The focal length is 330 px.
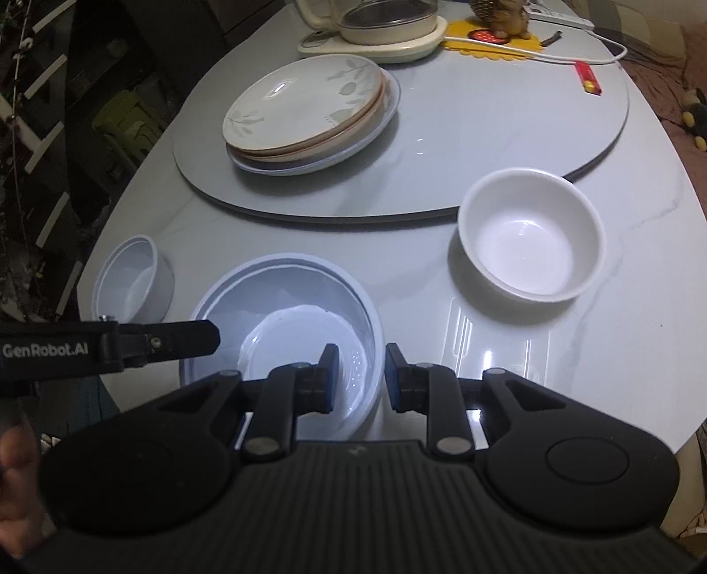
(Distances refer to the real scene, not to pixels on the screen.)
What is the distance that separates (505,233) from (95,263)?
1.873 feet

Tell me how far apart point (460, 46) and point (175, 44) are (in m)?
1.58

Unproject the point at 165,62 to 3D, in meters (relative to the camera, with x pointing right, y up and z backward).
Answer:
(-1.069, 1.157, -1.312)

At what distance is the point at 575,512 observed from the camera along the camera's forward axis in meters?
0.03

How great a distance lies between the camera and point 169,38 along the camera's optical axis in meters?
1.15

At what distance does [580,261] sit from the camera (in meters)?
0.22

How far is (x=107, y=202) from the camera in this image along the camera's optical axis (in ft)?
5.53

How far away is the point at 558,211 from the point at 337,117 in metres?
0.24

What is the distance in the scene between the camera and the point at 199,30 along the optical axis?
110.1 centimetres

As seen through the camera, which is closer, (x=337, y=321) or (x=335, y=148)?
(x=337, y=321)

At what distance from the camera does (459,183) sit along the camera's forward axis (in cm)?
28.0

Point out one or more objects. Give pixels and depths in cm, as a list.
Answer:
- white bowl (530, 233): 25.9 cm
- blue bowl (283, 309): 18.6 cm
- plates (309, 110): 34.3 cm

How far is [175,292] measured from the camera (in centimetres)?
32.9

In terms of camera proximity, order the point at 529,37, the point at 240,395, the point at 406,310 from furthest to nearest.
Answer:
the point at 529,37
the point at 406,310
the point at 240,395

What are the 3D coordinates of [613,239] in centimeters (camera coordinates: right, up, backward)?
(24.1, 2.9, -23.9)

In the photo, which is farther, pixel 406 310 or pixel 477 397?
pixel 406 310

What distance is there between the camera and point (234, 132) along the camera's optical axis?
12.94 inches

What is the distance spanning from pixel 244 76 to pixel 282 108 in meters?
0.26
